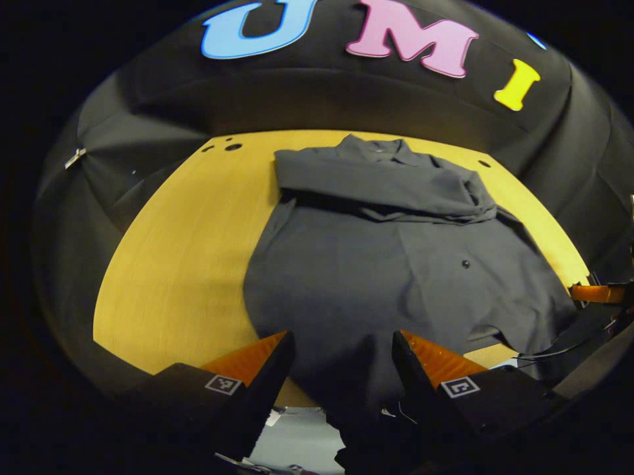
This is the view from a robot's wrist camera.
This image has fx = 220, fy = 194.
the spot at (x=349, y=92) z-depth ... 470 mm
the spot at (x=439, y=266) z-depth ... 233 mm
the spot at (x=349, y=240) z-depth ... 272 mm
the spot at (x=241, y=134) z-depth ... 617 mm
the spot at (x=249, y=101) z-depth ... 486 mm
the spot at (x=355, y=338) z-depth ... 180 mm
